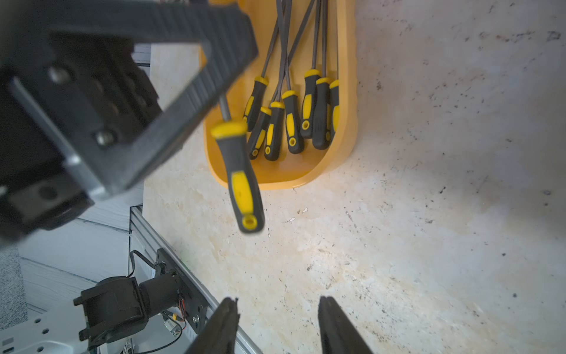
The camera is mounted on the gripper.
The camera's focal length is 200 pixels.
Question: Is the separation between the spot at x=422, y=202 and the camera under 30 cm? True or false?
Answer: True

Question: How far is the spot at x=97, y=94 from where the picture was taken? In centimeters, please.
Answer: 6.8

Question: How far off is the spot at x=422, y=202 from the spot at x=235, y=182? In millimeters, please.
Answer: 150

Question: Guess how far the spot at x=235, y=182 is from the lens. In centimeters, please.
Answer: 9.4

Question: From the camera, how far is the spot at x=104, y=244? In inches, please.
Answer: 24.6

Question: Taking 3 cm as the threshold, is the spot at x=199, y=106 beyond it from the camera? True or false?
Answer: True

